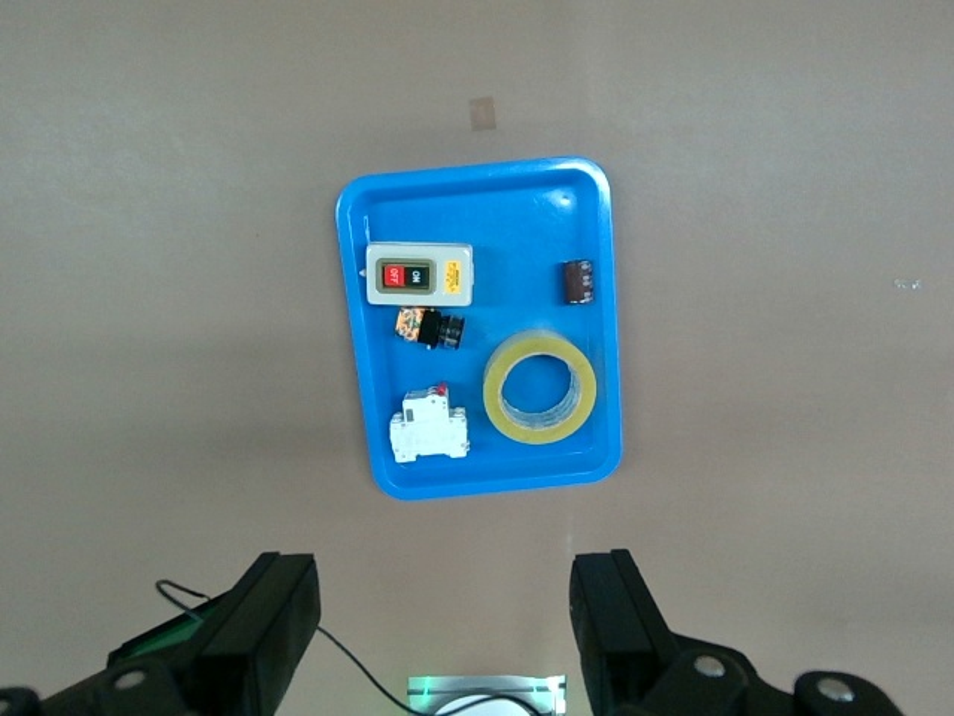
In a largest-first ranking, would it be wrong to place the blue tray at column 534, row 215 behind the tape? Format: JSON
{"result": "yes"}
Suppose you set the blue tray at column 534, row 215 and the tape one over the other. Which one could be fully concealed beneath the other, the tape or the blue tray at column 534, row 215? Format: JSON
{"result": "the tape"}
